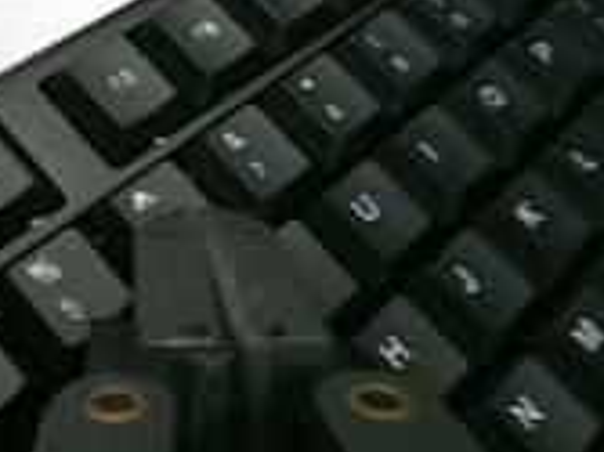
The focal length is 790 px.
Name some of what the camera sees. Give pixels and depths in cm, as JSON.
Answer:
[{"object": "keys", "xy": [493, 92], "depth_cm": 15.1}]

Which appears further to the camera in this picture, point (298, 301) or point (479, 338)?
point (479, 338)

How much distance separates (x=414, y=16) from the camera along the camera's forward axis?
0.505 feet

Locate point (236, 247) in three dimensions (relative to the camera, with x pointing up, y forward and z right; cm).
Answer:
(-0.2, 8.9, -0.8)

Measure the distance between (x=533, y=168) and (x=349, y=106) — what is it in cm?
3.5

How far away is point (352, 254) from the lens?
0.125 metres

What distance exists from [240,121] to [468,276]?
43mm

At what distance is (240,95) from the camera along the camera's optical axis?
0.133 m

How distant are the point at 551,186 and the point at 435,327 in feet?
0.122

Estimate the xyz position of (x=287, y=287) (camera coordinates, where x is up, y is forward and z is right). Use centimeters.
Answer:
(-0.6, 8.4, -0.2)

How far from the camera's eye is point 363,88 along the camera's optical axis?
14.1 cm

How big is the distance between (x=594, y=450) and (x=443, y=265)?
35 millimetres

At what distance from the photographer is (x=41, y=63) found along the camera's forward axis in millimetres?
121

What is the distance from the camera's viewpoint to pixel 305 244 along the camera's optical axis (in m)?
0.121

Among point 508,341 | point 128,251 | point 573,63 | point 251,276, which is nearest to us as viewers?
point 251,276

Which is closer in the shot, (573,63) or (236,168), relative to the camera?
(236,168)

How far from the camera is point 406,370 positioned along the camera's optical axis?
0.386 ft

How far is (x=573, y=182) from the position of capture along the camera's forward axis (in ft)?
0.485
